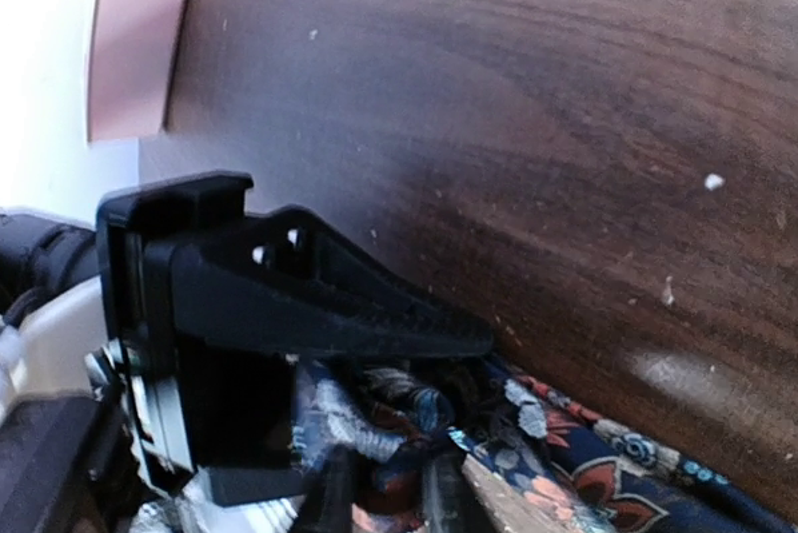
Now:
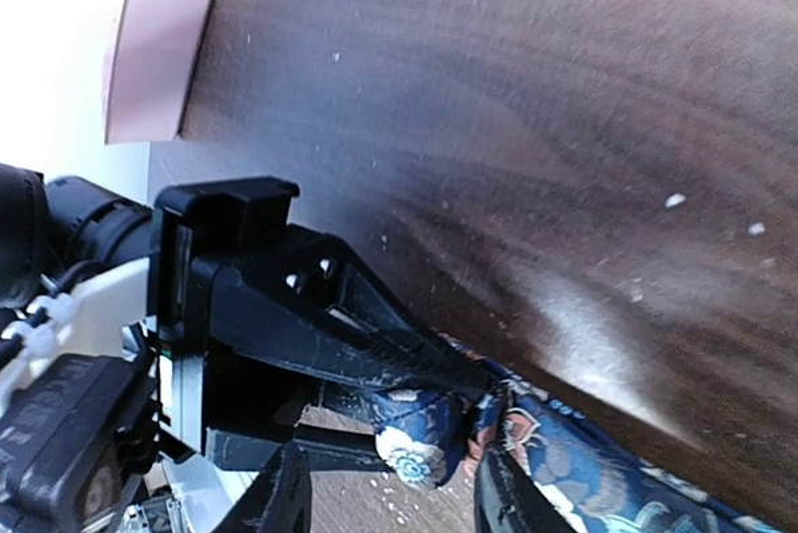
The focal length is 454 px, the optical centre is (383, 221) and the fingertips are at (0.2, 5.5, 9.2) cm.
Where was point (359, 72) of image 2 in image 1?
[339, 49]
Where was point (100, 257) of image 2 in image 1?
[52, 285]
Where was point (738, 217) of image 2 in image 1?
[791, 200]
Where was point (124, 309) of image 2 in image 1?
[83, 335]
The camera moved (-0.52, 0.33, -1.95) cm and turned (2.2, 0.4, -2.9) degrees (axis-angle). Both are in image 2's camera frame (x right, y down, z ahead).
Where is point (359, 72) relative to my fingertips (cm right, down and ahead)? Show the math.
Same point in image 1: (339, 49)
Lens distortion: too large to triangulate
Depth ≈ 18.8 cm
Right of the camera ≈ -1.0 cm
Down from the camera ≈ -6.4 cm
From the fingertips = (right, down, depth) − fingertips = (-1.0, -6.4, 18.8) − (0.2, 5.5, 9.2) = (-1.2, -11.9, 9.6) cm
Between the fingers? no
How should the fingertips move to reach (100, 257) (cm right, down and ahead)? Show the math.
Same point in image 1: (52, 285)
Lens distortion: too large to triangulate
Depth ≈ 14.1 cm
Right of the camera ≈ -10.2 cm
Down from the camera ≈ 1.3 cm
From the fingertips = (right, down, depth) − fingertips = (-10.2, 1.3, 14.1) − (0.2, 5.5, 9.2) = (-10.4, -4.2, 4.9) cm
Between the fingers? no
